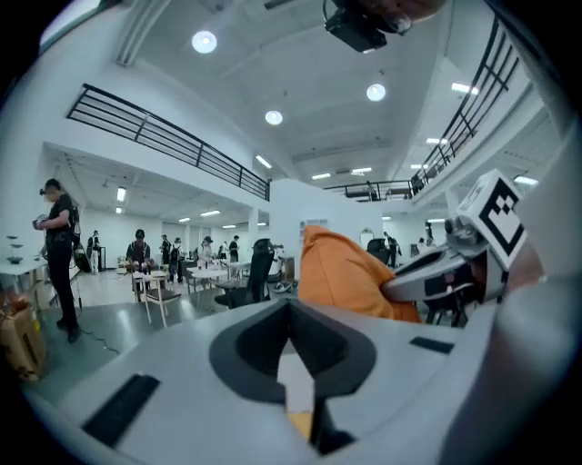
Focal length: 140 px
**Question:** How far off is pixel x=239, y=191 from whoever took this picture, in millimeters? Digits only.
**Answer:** 3941

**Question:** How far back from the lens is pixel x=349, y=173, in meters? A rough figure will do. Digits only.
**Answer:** 8.13

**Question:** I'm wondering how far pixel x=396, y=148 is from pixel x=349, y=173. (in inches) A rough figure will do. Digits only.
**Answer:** 130

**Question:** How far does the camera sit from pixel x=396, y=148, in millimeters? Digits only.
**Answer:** 5121

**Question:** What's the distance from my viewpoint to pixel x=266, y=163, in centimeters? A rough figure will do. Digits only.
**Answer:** 699

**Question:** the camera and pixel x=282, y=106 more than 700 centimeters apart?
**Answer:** no

